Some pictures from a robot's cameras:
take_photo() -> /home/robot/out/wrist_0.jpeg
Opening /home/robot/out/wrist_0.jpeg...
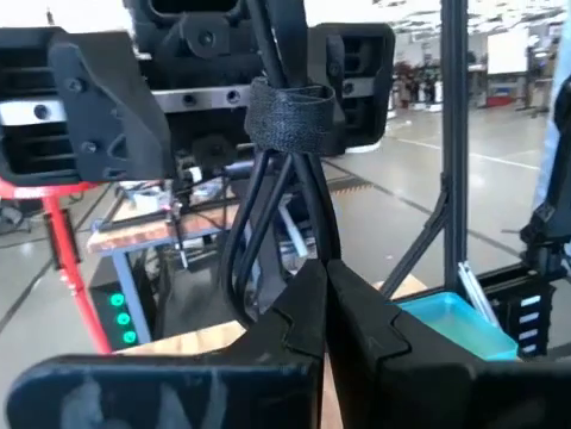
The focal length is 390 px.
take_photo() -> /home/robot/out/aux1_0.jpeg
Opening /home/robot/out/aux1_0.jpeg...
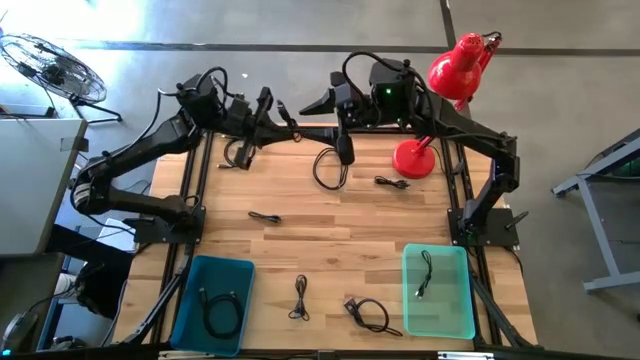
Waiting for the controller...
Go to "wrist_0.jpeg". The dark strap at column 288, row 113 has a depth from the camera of 0.1 m.
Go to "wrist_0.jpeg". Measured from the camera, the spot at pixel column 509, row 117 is 5.4 m away.
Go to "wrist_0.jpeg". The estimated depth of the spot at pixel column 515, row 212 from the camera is 3.3 m.
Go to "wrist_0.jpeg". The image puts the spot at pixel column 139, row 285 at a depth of 2.0 m.
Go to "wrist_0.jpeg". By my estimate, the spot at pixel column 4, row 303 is 3.3 m from the camera.
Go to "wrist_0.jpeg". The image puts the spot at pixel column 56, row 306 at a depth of 3.1 m.
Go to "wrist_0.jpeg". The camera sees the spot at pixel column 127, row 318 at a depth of 2.0 m.
